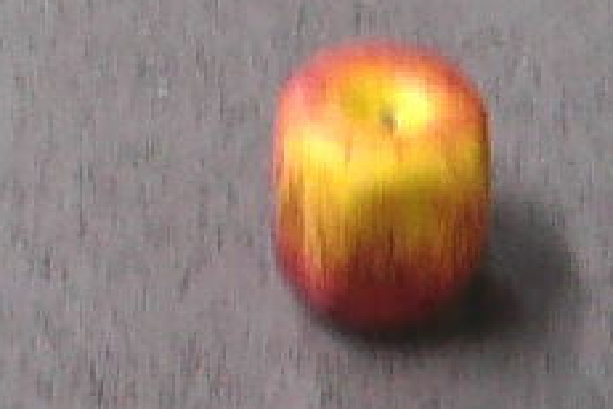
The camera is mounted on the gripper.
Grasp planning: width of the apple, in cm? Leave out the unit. 5.9
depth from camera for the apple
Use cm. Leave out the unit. 35.3
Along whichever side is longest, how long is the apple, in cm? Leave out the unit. 8.5
